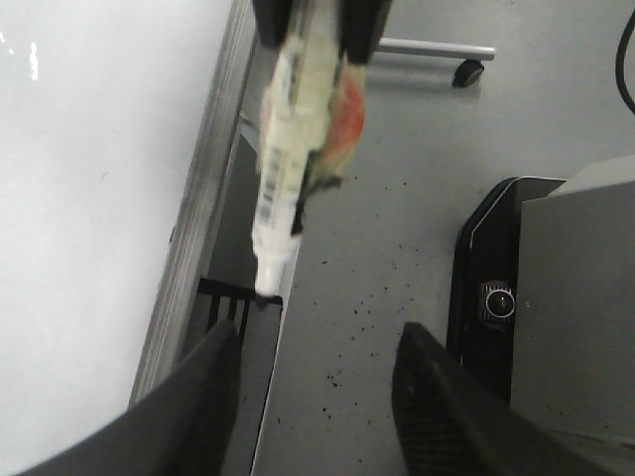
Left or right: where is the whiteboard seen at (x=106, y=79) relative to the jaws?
left
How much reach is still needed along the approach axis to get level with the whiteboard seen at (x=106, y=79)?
15 centimeters
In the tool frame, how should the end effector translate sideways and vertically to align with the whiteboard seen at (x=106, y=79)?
left by 10 centimeters; up by 5 centimeters
